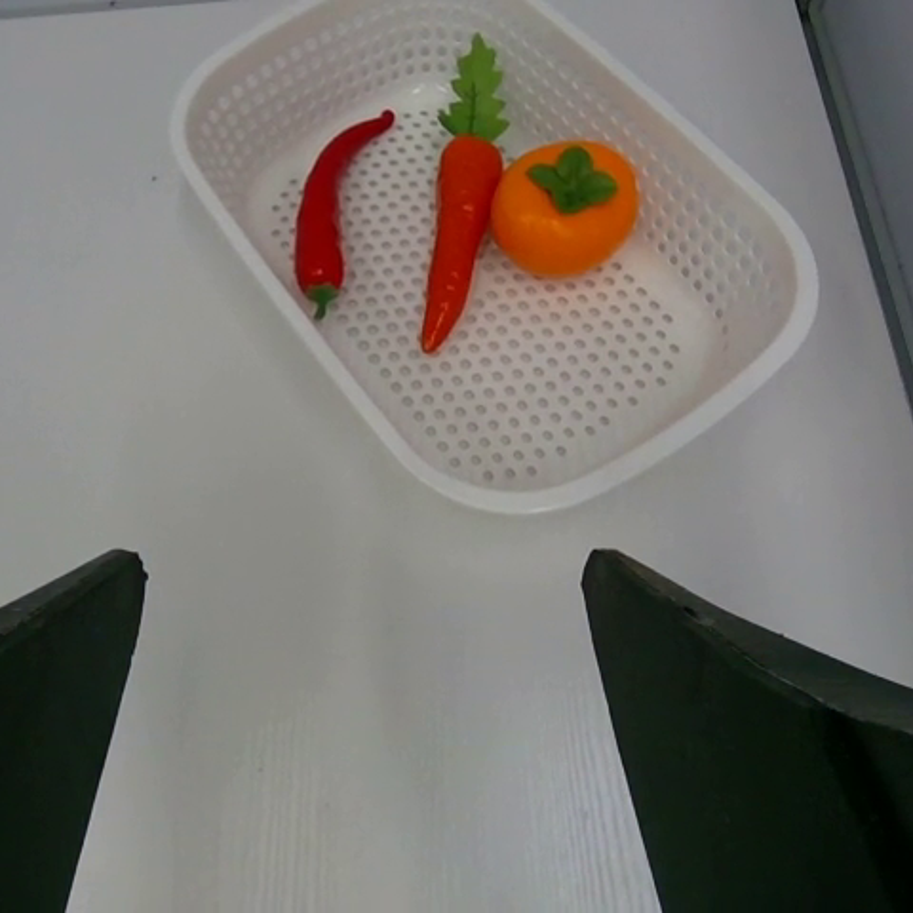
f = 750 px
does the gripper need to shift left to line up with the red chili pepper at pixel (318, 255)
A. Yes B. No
A
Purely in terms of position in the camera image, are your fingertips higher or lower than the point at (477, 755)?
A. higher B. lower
A
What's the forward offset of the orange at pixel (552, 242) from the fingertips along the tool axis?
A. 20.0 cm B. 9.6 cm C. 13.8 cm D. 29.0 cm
D
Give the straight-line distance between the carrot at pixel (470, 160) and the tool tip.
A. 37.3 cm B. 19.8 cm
A
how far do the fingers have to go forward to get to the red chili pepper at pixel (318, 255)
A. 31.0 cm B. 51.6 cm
A
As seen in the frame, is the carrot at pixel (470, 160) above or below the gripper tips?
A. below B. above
B
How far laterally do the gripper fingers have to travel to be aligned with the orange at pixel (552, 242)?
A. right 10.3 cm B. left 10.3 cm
A
